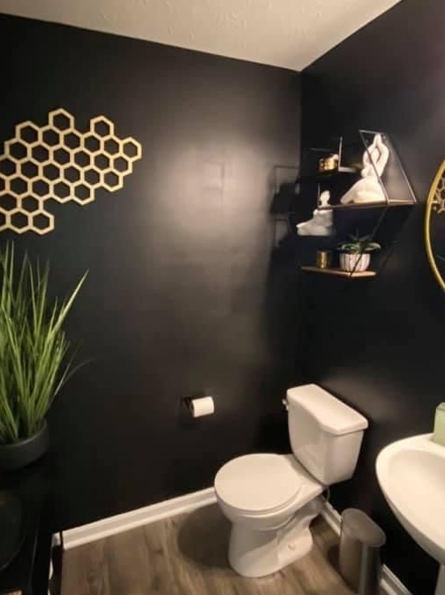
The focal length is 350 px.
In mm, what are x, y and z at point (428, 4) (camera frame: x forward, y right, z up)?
(1199, 740, 1053)

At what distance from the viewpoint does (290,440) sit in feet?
6.68

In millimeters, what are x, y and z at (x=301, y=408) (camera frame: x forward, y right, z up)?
(1776, 397, -547)

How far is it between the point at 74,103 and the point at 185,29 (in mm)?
580

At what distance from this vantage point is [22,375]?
4.23 feet

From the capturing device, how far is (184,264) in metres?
1.80

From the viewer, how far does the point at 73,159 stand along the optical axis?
152 cm

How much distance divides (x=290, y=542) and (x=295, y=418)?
568mm

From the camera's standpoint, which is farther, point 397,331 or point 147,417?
point 147,417

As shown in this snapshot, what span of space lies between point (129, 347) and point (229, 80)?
1.44m

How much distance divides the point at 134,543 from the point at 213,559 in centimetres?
42

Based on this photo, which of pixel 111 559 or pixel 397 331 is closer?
pixel 397 331

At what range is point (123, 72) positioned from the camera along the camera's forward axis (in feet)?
5.04

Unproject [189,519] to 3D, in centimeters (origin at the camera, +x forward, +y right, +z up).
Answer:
(200, -18, -122)

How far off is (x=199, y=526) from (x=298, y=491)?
677 mm

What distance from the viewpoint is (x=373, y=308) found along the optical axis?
157 centimetres

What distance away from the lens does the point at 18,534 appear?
43.7 inches

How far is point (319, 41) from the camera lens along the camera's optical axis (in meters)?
1.56

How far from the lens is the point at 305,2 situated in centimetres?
128

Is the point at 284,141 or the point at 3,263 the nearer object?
the point at 3,263

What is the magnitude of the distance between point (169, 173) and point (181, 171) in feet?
0.21
